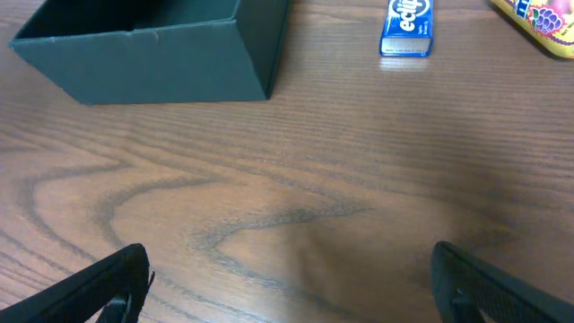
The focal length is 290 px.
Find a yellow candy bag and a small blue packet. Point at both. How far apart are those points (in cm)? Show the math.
Yellow candy bag: pixel (543, 16), depth ≈ 20.1 cm
Small blue packet: pixel (407, 30), depth ≈ 22.4 cm
Offset in the image plane ≈ 8.4 cm
Depth offset = 22.4 − 20.1 = 2.3 cm
Total distance = √(offset in the image plane² + depth offset²) = √(8.4² + 2.3²) = 8.7 cm
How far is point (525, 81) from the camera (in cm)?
20.5
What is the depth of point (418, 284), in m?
0.159
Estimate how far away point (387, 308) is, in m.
0.157
